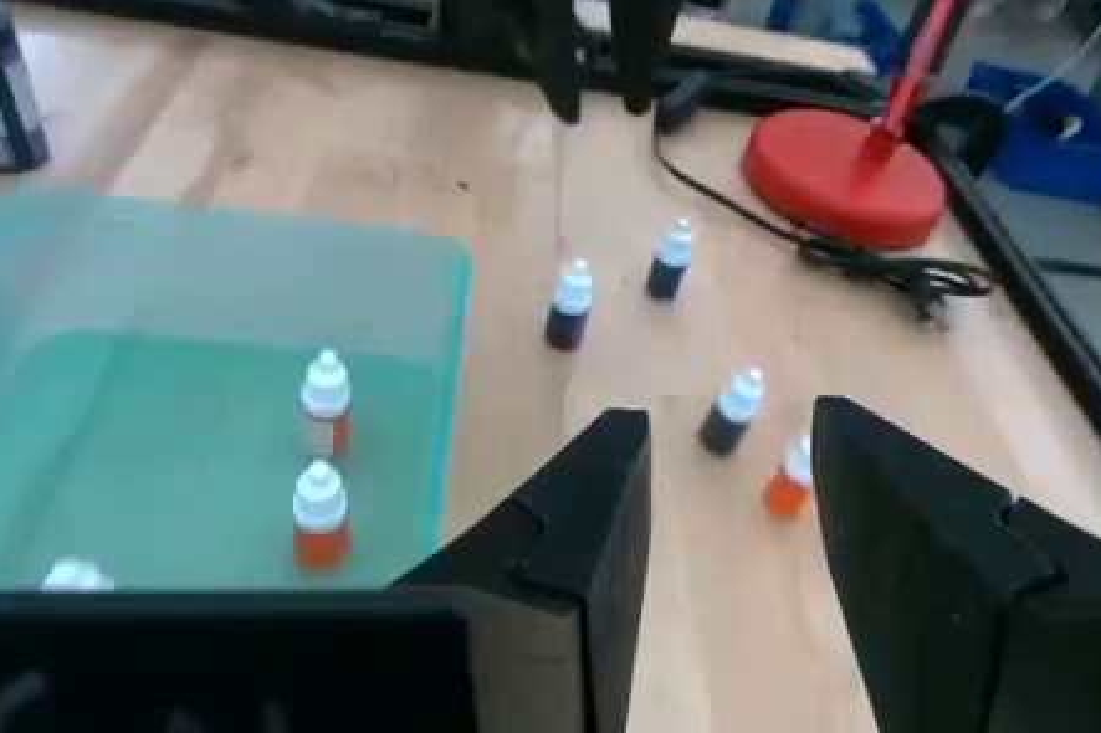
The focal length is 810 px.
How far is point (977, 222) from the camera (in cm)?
56.2
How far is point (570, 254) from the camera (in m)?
0.456
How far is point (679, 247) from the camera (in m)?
0.433
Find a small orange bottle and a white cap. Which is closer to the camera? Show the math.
Small orange bottle: pixel (786, 495), depth ~ 34.7 cm
White cap: pixel (316, 495), depth ~ 26.5 cm
Compare the depths: 26.5 < 34.7
Closer: white cap
